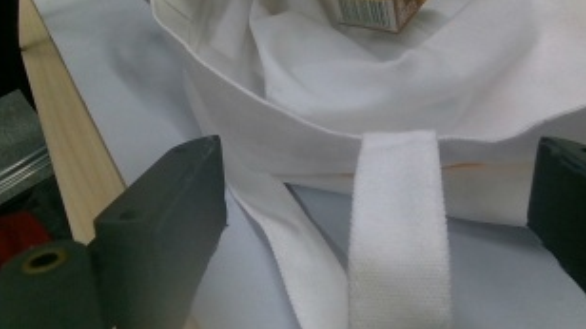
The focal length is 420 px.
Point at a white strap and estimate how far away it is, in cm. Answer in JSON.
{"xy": [400, 309], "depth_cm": 7.0}
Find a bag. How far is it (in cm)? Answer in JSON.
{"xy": [571, 40], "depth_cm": 18.8}
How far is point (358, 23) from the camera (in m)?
0.229
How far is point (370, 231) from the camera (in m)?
0.075
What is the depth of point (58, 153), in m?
0.262
